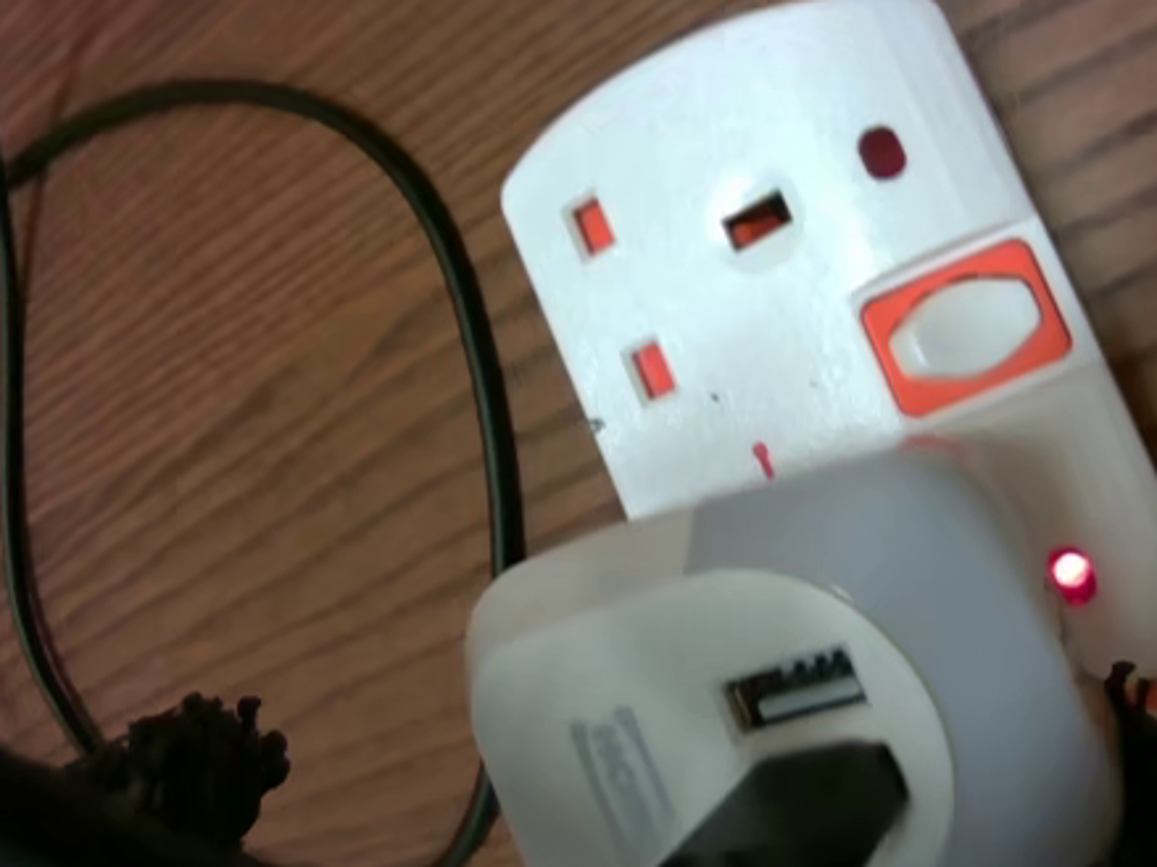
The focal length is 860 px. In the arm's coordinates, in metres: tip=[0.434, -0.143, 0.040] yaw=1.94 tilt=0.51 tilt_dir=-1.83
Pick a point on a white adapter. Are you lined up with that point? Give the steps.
White adapter: at (762, 625)
Spot straight below the gripper: (673, 750)
Gap right in the image ≈ 0.013 m
Gap up in the image ≈ 0.020 m
Image right, in the arm's axes = (cos(yaw), sin(yaw)) = (cos(1.94), sin(1.94)) = (-0.361, 0.933)
Image up, in the arm's axes = (-sin(yaw), cos(yaw)) = (-0.933, -0.361)
Move = gap right × image right + gap up × image up = 0.013 × (-0.361, 0.933) + 0.020 × (-0.933, -0.361) = (-0.023, 0.005) m
Goal = tip + move = (0.434, -0.143) + (-0.023, 0.005) = (0.411, -0.138) m
Length of the move = √((-0.023)² + 0.005²) = 0.024 m
Lined up (within 0.02 m)? 0.024 ≥ 0.02, so no
